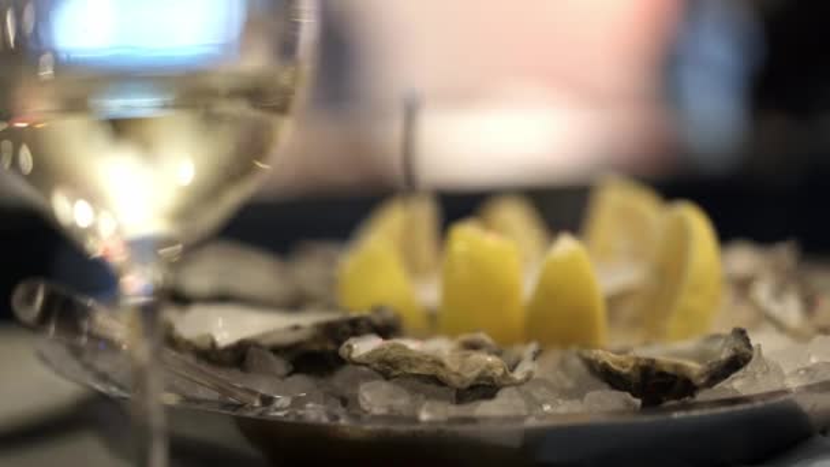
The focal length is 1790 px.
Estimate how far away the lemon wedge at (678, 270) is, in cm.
80.9
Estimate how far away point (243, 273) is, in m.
0.883
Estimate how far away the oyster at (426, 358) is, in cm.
66.6
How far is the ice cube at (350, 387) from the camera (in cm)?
69.8
